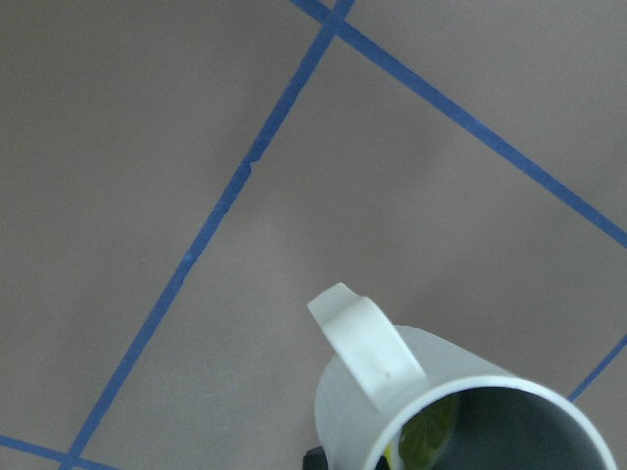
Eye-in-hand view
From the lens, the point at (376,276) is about 0.36 m away.
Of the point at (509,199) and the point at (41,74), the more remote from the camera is the point at (509,199).
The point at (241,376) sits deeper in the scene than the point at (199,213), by 0.06 m.
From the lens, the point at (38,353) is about 0.33 m away.
